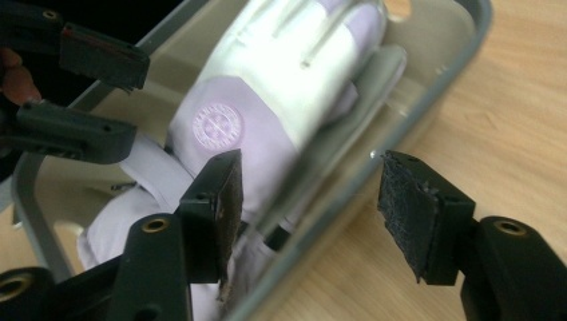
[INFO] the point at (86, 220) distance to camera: 0.202m
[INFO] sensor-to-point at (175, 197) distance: 0.171m
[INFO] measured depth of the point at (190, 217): 0.071m
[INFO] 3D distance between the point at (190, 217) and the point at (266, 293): 0.064m
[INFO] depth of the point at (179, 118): 0.183m
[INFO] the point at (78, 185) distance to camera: 0.215m
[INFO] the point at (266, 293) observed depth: 0.118m
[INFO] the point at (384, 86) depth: 0.191m
